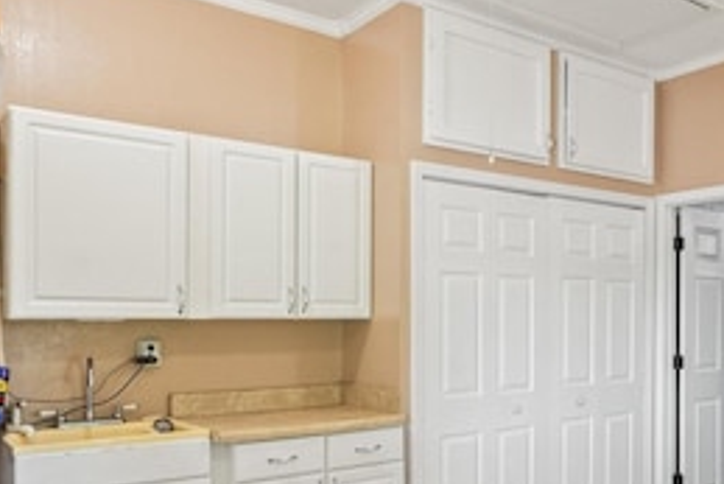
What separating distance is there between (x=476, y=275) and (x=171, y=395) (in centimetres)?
152

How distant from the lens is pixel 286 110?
4139 mm

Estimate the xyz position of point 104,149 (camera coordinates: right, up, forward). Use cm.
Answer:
(-94, 33, 333)

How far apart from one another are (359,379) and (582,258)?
1413mm

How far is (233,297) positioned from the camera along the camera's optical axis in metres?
3.55

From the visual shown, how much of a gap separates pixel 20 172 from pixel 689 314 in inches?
140

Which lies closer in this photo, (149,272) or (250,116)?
(149,272)

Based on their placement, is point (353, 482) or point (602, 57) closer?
point (353, 482)

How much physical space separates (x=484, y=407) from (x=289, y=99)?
181 cm

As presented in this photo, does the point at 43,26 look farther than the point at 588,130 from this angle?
No

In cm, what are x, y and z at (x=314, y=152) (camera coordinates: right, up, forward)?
(-20, 43, 413)

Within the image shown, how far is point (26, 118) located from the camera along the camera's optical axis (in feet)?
10.6

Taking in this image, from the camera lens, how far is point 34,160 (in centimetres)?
321

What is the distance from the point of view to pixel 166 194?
3425mm

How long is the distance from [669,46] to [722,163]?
0.72m

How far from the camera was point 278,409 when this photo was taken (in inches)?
154

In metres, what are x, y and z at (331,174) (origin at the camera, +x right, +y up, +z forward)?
(-0.11, 0.30, 3.83)

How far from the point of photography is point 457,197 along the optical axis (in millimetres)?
3878

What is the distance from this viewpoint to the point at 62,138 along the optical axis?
3.27 meters

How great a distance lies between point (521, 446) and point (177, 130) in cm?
223
